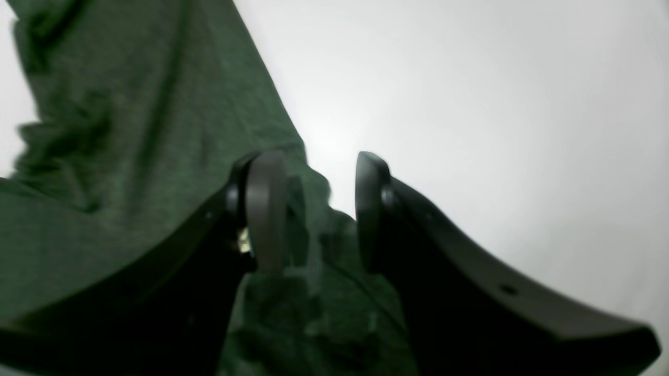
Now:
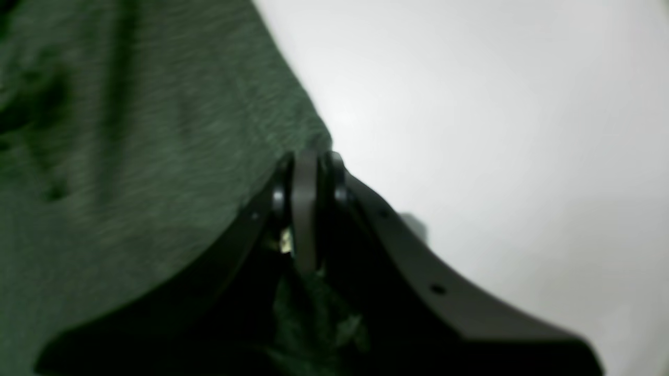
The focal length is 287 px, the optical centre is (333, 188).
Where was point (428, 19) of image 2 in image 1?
[383, 94]
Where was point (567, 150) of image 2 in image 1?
[478, 189]
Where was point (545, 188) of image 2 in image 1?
[463, 215]
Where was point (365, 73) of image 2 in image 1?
[338, 131]
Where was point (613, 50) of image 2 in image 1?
[509, 121]
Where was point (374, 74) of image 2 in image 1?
[345, 131]
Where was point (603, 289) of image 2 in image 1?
hidden
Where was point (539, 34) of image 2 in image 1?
[459, 108]
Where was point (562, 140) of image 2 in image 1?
[475, 182]
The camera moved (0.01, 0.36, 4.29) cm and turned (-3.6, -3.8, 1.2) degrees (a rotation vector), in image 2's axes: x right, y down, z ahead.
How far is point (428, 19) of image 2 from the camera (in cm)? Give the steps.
In image 1: (383, 94)
Lens distortion: small
Corrected for the turn = (383, 94) rotated by (3.6, 3.8, -1.2) degrees = (402, 71)
Shift in y = 71 - 19 = 52 px
Pixels from centre = 71 - 188 = -117 px
Depth = (focal length · move down - pixels from centre · move ahead) / shift = (287 · 0.36 - (-117) · 4.29) / 52 = (103.32 - (-501.93)) / 52 = 605.25 / 52 = 11.6 cm
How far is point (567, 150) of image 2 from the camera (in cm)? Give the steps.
In image 1: (478, 189)
Lens distortion: small
Corrected for the turn = (478, 189) rotated by (3.6, 3.8, -1.2) degrees = (503, 167)
Shift in x = 503 - 567 = -64 px
Pixels from centre = 503 - 333 = 170 px
Depth = (focal length · move right - pixels from centre · move ahead) / shift = (287 · 0.01 - 170 · 4.29) / (-64) = (2.87 - 729.3) / (-64) = -726.43 / (-64) = 11.4 cm
